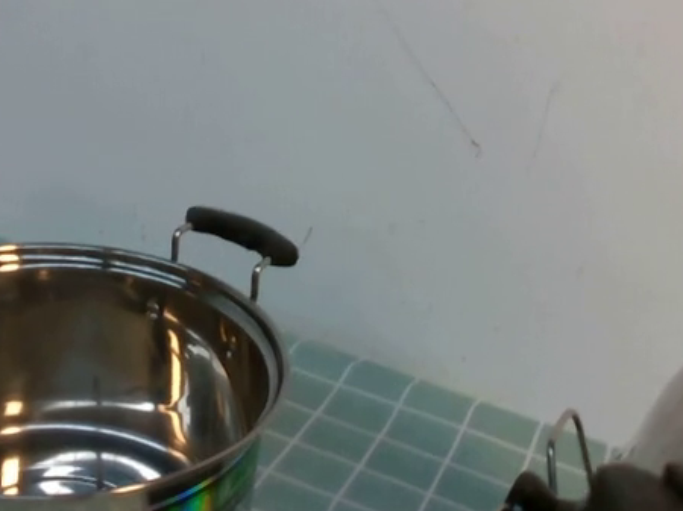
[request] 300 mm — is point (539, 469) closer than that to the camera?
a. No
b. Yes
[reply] a
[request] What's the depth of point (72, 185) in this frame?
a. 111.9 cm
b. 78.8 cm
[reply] b
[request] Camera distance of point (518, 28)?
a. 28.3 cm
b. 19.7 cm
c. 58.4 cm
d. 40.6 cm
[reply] c
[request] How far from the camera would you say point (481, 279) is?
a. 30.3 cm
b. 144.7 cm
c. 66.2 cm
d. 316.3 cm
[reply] c
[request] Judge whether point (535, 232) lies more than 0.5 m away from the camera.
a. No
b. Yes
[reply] b
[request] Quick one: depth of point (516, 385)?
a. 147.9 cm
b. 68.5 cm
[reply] b
